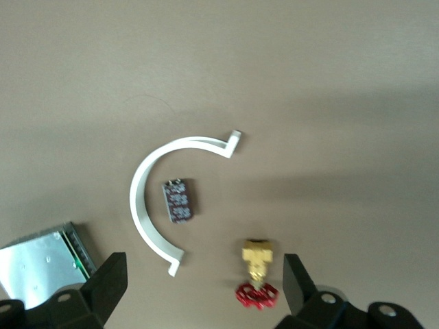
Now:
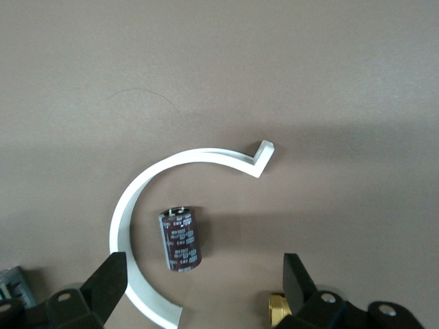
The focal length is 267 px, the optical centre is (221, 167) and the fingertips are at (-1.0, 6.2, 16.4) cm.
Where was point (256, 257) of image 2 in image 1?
[234, 214]
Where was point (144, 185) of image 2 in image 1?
[152, 164]
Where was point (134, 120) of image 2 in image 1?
[142, 118]
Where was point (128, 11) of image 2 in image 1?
[133, 38]
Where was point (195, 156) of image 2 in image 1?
[185, 143]
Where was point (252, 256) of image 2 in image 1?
[231, 213]
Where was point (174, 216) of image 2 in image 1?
[173, 185]
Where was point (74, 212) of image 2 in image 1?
[105, 184]
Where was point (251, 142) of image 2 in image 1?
[226, 131]
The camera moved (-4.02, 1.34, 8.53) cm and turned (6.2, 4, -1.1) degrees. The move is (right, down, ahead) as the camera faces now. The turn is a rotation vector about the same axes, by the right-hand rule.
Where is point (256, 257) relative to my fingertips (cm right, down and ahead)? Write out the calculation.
Same point in image 1: (234, 214)
Lens distortion: small
Corrected for the turn = (234, 214) rotated by (-6.2, -4, 1.1) degrees = (214, 245)
Shift in x = 214 - 256 = -42 px
Pixels from centre = 214 - 221 = -7 px
Depth = (focal length × move right - pixels from centre × move ahead) / shift = (267 × (-4.02) - (-7) × 8.53) / (-42) = (-1073.34 - (-59.71)) / (-42) = -1013.63 / (-42) = 24.1 cm
Right of the camera = (x - centre x) × depth / focal length = (256 - 221) × 24.1 / 267 = 3.2 cm
Down from the camera = (y - centre y) × depth / focal length = (257 - 167) × 24.1 / 267 = 8.1 cm
Offset = (right, down, depth) - fingertips = (3.2, 8.1, 24.1) - (-1.0, 6.2, 16.4) = (4.2, 1.9, 7.7) cm
Between the fingers? no
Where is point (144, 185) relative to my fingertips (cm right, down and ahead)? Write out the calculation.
Same point in image 1: (152, 164)
Lens distortion: small
Corrected for the turn = (152, 164) rotated by (-6.2, -4, 1.1) degrees = (131, 192)
Shift in x = 131 - 144 = -13 px
Pixels from centre = 131 - 221 = -90 px
Depth = (focal length × move right - pixels from centre × move ahead) / shift = (267 × (-4.02) - (-90) × 8.53) / (-13) = (-1073.34 - (-767.7)) / (-13) = -305.64 / (-13) = 23.5 cm
Right of the camera = (x - centre x) × depth / focal length = (144 - 221) × 23.5 / 267 = -6.8 cm
Down from the camera = (y - centre y) × depth / focal length = (185 - 167) × 23.5 / 267 = 1.6 cm
Offset = (right, down, depth) - fingertips = (-6.8, 1.6, 23.5) - (-1.0, 6.2, 16.4) = (-5.8, -4.6, 7.1) cm
Between the fingers? no
